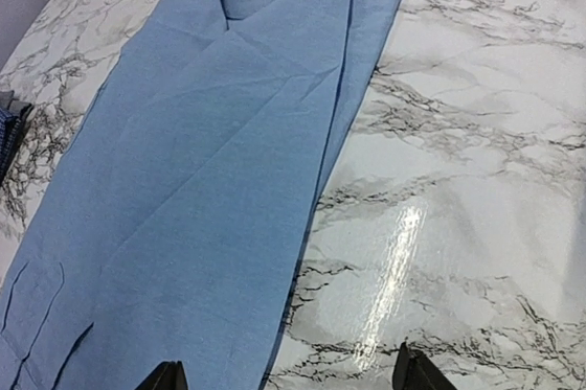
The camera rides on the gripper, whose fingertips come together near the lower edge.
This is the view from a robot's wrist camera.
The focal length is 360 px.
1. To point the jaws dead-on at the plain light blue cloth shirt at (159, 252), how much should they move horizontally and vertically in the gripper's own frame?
left by 85 millimeters; down by 55 millimeters
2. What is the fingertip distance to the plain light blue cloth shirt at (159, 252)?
176 millimeters
